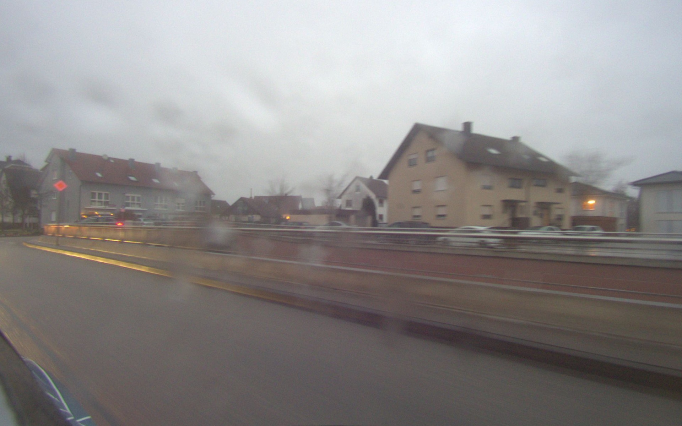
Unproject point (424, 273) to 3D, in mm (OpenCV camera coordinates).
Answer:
(3580, 2424, 14278)

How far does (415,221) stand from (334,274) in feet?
69.0

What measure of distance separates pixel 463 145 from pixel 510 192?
6.13 metres

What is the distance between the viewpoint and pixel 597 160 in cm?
1401

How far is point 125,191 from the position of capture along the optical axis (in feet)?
171

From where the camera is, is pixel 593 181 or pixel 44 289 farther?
pixel 593 181

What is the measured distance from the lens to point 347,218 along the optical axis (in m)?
37.5

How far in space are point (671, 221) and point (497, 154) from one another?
746 inches

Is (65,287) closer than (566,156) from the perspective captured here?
Yes

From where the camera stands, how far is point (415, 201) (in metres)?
36.5

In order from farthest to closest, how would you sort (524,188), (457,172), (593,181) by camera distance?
1. (524,188)
2. (457,172)
3. (593,181)

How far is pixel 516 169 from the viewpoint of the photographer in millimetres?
33758

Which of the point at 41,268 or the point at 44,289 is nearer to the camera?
the point at 44,289

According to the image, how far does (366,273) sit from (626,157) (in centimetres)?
1123

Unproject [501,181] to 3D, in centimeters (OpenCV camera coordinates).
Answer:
(1531, -273, 3274)

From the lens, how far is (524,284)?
11879mm

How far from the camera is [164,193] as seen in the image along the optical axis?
57.3 meters

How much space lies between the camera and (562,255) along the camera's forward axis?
425cm

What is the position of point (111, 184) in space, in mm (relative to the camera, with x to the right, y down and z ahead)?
(-31560, -3776, 49765)

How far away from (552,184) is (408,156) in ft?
48.4

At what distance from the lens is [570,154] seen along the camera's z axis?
575 inches

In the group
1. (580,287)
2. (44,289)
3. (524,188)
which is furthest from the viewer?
(524,188)

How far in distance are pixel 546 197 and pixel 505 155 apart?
241 inches
